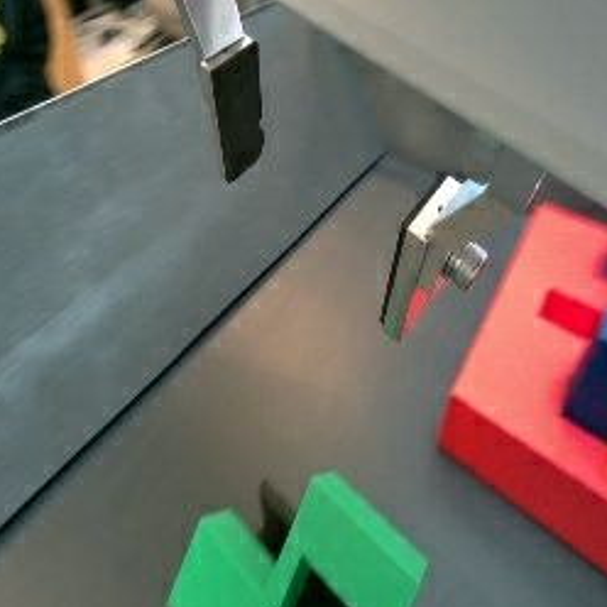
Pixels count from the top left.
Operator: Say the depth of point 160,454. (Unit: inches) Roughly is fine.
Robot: about 12 in
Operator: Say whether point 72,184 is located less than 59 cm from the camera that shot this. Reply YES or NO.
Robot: YES
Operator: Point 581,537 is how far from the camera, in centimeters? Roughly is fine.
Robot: about 25 cm
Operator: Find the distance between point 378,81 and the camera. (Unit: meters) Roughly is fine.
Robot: about 0.55 m
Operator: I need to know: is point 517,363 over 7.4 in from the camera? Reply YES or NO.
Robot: YES
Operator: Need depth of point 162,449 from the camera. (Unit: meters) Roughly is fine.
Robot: about 0.31 m
